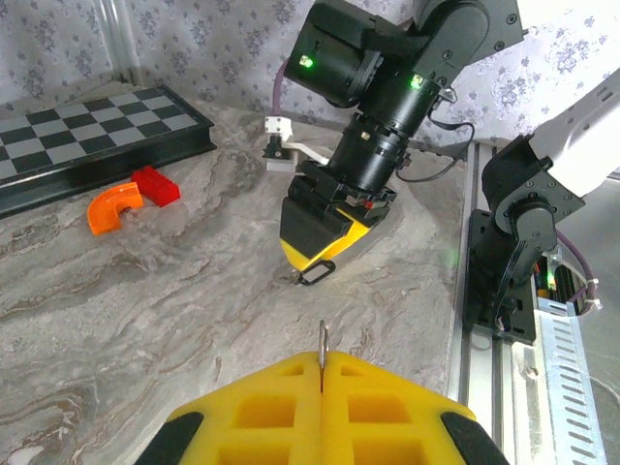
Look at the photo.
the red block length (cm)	7
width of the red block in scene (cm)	4
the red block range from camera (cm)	49
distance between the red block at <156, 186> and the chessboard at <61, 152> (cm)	14
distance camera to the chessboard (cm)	49
